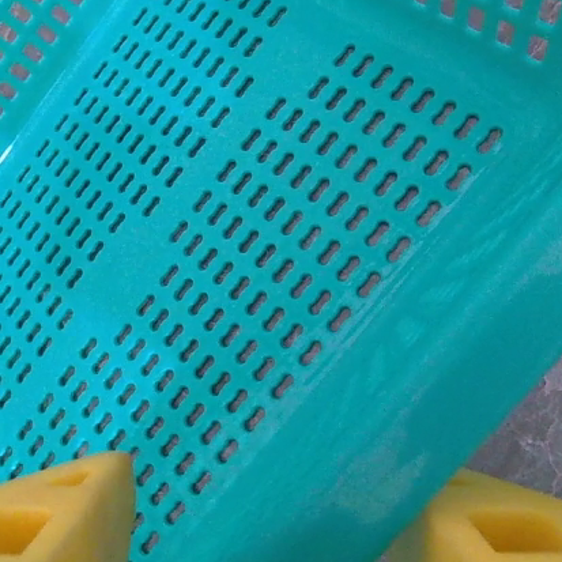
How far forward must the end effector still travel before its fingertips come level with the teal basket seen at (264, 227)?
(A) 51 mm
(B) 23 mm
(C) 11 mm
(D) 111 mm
D
